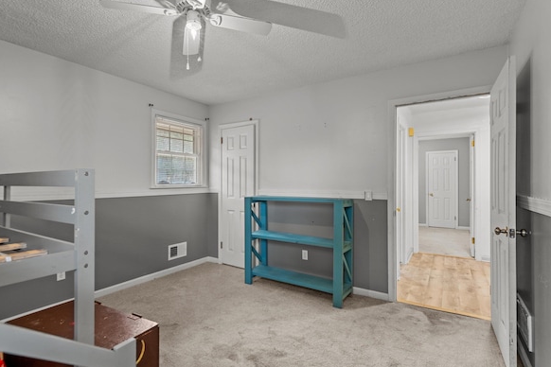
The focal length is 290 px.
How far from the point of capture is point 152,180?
373 cm

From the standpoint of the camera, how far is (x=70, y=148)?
293cm

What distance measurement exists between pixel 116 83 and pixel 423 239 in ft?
21.2

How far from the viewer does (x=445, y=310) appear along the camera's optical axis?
2.85 metres

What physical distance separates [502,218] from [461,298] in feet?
5.07

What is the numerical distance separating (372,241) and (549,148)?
1.90 metres

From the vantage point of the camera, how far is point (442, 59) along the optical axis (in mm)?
2926

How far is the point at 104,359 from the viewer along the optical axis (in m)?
0.87

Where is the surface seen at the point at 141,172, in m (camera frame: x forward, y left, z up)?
(3.61, 1.70, 0.14)

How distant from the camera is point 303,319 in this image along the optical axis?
267 cm

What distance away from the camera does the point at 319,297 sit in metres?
3.17

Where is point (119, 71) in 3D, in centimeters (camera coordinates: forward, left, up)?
(318, 174, 125)

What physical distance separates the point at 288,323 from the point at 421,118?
171 inches

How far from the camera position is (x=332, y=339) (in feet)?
7.65

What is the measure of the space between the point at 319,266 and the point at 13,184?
3032mm

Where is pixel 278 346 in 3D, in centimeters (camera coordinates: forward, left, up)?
(222, -2, -128)

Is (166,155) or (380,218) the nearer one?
(380,218)

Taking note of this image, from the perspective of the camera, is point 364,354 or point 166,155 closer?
point 364,354

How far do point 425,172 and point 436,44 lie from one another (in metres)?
6.15

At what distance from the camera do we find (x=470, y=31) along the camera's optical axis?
7.99 ft

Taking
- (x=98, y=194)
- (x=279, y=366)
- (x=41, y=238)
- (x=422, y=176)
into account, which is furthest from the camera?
(x=422, y=176)

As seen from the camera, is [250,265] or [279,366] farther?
[250,265]

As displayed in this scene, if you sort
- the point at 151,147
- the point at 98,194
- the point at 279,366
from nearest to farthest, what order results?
the point at 279,366 < the point at 98,194 < the point at 151,147
